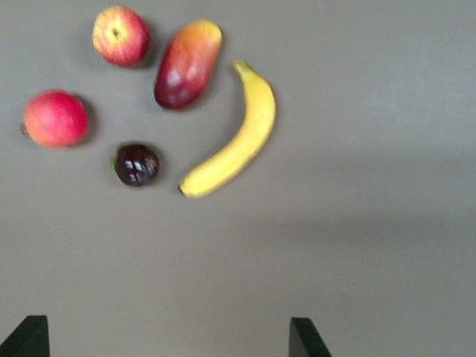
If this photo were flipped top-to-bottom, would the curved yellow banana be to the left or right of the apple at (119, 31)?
Right.

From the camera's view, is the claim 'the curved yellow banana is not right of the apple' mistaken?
Yes.

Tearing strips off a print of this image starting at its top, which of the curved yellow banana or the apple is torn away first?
The apple.

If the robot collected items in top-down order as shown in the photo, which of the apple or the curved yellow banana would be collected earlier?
The apple.

